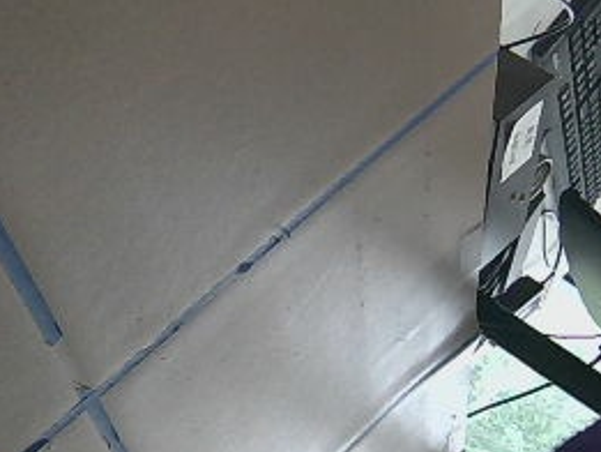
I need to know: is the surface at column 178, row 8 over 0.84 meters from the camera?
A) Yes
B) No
B
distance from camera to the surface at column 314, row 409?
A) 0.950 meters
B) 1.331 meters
A
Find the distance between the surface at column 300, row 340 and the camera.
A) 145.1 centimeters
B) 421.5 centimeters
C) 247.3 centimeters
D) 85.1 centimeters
D
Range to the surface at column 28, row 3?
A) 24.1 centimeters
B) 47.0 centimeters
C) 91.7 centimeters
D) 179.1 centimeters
B
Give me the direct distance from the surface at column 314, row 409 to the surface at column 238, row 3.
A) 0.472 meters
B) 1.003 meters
A
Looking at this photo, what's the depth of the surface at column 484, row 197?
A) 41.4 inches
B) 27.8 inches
A
